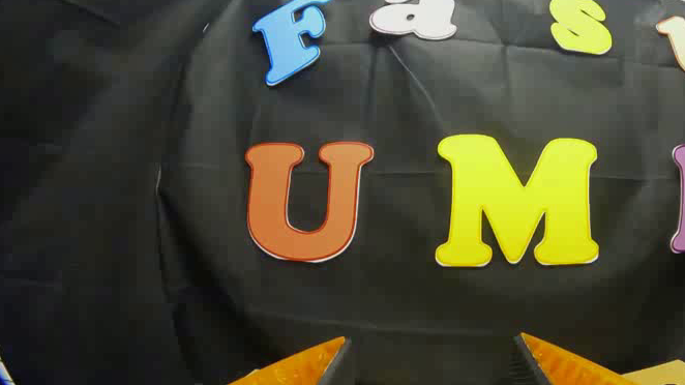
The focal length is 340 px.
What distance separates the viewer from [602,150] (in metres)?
0.512

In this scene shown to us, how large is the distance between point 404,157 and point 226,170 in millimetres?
426

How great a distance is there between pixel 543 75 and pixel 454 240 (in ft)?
1.481

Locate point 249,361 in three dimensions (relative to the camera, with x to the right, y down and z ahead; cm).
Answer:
(-26.8, 46.8, 72.0)

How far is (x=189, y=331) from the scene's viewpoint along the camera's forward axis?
2.429 feet

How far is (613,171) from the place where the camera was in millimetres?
500

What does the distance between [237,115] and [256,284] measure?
45.6 centimetres

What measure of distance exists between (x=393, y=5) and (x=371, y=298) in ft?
2.548

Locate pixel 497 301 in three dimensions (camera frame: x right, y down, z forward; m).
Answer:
(0.281, 0.238, 0.542)

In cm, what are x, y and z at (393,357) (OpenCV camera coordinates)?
(8.3, 38.2, 59.6)

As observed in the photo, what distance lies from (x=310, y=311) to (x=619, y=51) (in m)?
0.998

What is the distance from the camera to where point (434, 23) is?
2.212ft

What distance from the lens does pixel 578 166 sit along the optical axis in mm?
521

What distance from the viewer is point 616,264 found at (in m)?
0.472

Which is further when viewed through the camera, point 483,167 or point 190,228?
point 190,228

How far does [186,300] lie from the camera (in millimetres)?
755

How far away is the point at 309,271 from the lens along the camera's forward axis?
680 millimetres

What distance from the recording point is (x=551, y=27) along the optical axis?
578 millimetres

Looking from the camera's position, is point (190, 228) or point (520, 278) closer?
point (520, 278)

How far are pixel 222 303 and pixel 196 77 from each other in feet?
2.164
